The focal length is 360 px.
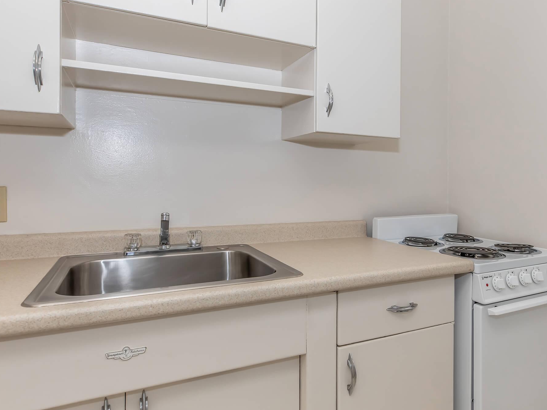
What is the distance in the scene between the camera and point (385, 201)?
2.01 meters

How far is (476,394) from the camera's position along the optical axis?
1.29 metres

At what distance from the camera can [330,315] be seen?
112 centimetres

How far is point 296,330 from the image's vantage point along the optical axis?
107 centimetres

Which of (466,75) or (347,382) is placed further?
(466,75)

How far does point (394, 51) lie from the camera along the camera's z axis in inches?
62.1

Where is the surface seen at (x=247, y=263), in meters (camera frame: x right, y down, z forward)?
(-0.11, 0.24, 1.47)

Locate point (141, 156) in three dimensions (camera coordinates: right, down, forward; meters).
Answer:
(-0.54, -0.20, 1.49)

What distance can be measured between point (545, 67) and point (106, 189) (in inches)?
79.3

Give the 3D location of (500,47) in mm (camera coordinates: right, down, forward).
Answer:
(1180, -817, 1810)

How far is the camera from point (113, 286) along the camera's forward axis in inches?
52.4

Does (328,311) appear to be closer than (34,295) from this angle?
No

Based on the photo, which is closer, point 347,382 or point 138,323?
point 138,323

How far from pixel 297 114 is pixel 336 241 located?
24.7 inches

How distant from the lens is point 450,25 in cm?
213

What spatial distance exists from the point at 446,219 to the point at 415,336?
0.97 metres

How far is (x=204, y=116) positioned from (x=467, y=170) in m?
1.51

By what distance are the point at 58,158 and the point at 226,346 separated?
0.97 meters

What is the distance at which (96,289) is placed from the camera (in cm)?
131

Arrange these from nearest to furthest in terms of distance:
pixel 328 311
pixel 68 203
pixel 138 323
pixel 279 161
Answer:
pixel 138 323, pixel 328 311, pixel 68 203, pixel 279 161

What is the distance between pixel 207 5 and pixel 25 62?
59 centimetres

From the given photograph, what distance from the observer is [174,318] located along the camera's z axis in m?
0.93

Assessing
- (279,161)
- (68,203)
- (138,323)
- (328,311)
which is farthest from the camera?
(279,161)
